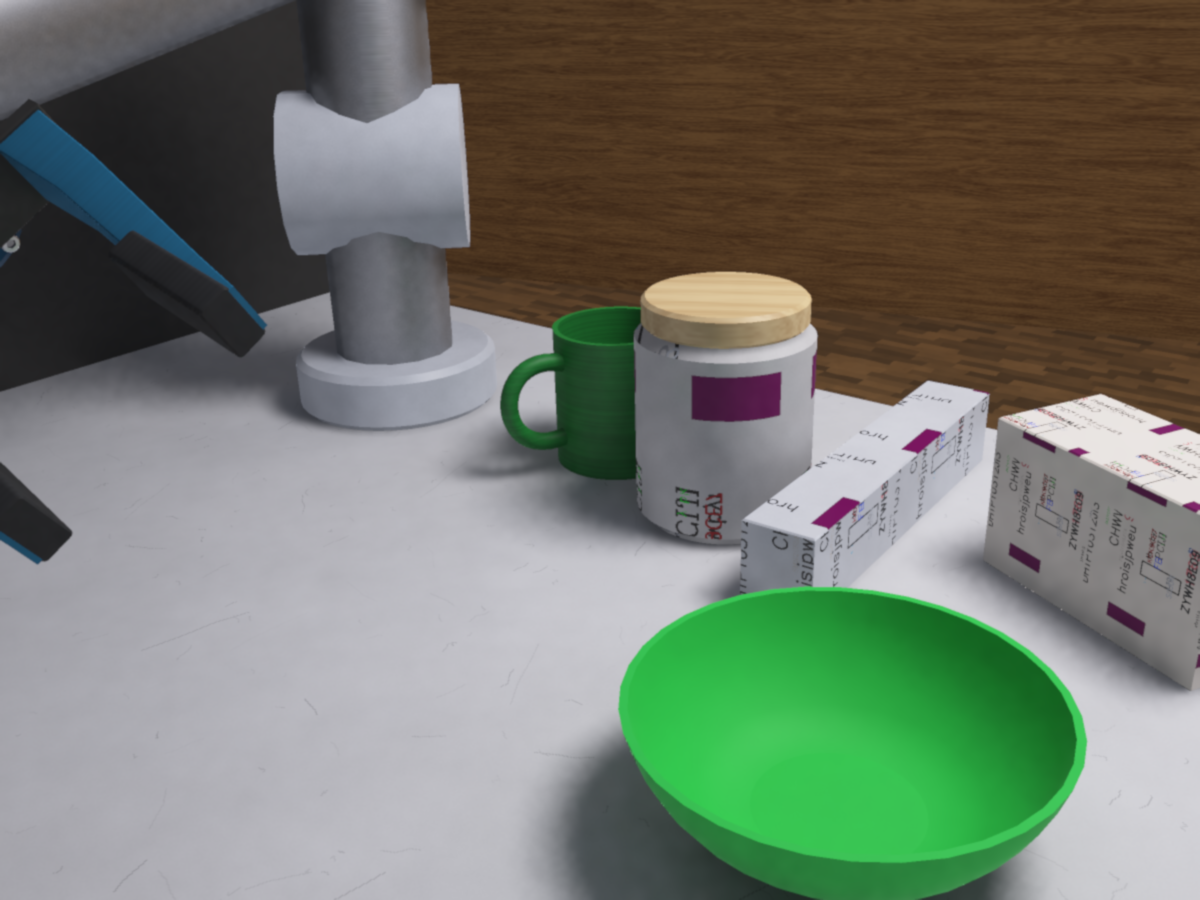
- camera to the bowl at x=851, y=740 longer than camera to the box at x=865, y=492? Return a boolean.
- false
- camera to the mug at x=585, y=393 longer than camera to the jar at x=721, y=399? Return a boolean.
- true
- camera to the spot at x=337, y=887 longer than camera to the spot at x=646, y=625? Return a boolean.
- false
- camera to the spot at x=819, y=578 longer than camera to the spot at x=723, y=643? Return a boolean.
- true
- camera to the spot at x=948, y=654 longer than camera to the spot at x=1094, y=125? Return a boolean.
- false
